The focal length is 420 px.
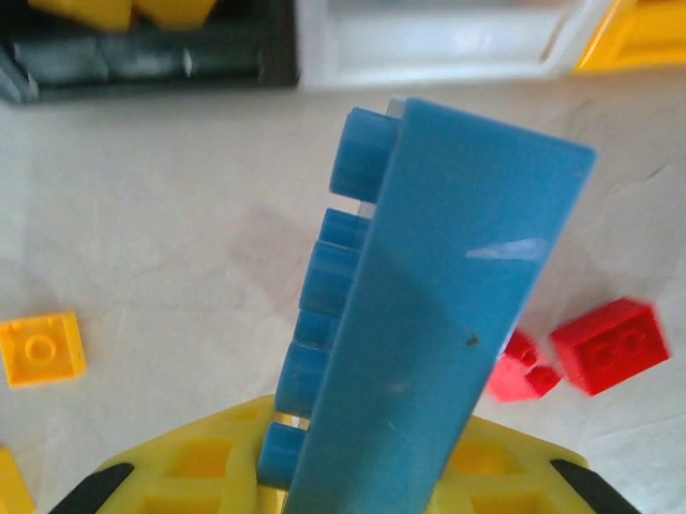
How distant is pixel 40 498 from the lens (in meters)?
0.218

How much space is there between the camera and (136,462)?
6.3 centimetres

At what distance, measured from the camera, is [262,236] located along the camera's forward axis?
0.212m

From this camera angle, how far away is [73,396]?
214mm

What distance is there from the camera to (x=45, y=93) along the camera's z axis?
0.543ft

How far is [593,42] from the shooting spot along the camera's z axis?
6.83 inches

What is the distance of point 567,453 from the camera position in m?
0.065

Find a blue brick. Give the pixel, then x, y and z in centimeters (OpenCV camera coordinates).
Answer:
(429,321), at (1.2, 0.8, 5.3)

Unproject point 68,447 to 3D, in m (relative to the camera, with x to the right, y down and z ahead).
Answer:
(-0.140, 0.098, 0.216)

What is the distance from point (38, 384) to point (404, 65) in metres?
0.234

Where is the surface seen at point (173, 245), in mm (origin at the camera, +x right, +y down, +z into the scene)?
(-81, -6, 209)

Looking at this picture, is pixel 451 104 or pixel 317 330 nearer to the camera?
pixel 317 330

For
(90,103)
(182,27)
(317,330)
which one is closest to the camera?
(317,330)

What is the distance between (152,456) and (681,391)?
29.3 centimetres

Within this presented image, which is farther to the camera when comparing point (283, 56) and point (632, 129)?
point (632, 129)

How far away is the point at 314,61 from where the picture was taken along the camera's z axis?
167 mm

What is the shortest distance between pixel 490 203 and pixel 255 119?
17.8 centimetres

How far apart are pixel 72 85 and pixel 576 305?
10.37 inches
